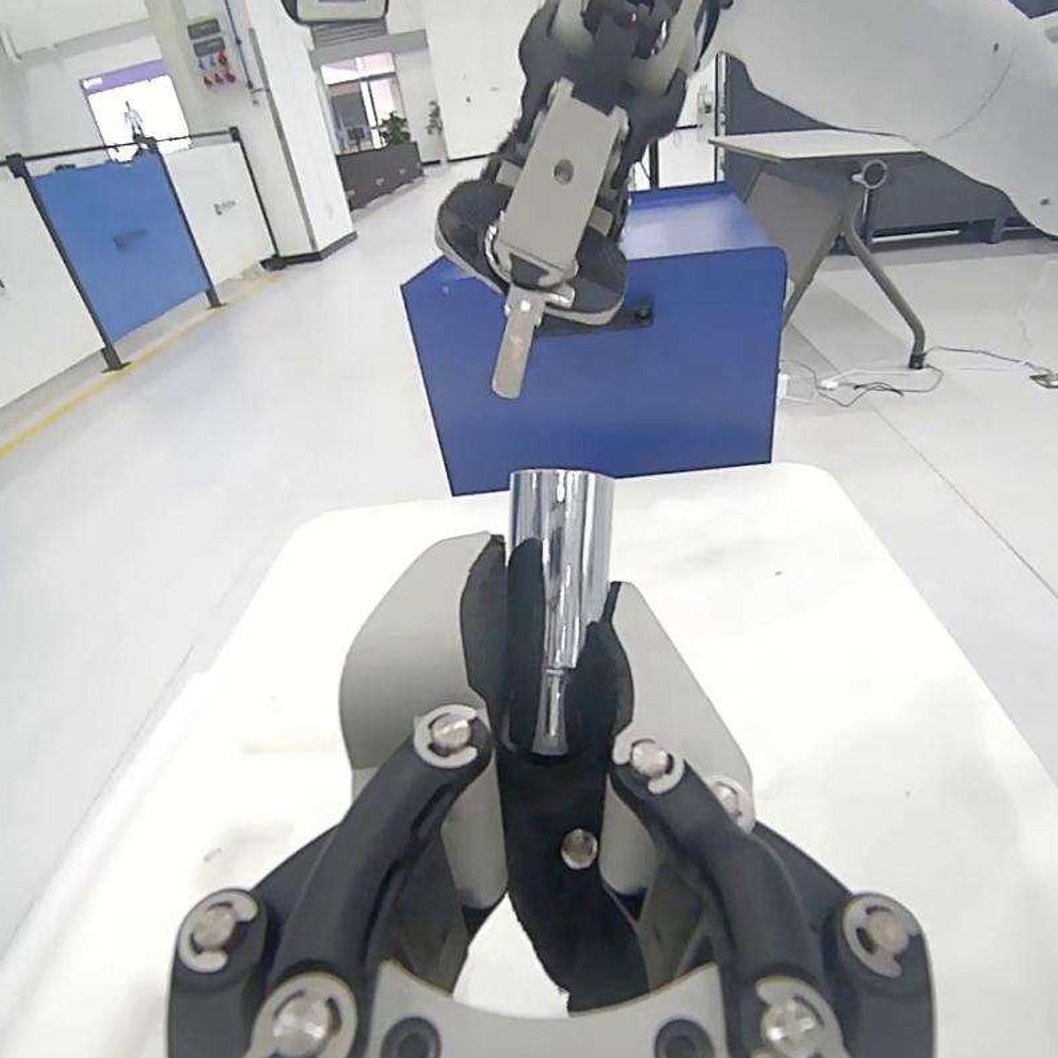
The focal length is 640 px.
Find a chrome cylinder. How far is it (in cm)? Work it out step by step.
Location: (561, 508)
Opposite edges: (562, 470), (562, 754)
Apparent size = 754 - 470 = 284 px
Physical size ≈ 5.0 cm
Depth = focal length × physical size / apparent size = 640 × 5.0 / 284 = 11.3 cm
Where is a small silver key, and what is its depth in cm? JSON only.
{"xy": [524, 308], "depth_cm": 17.2}
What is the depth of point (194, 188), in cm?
455.2
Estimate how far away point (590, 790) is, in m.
0.106
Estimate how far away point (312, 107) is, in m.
5.317
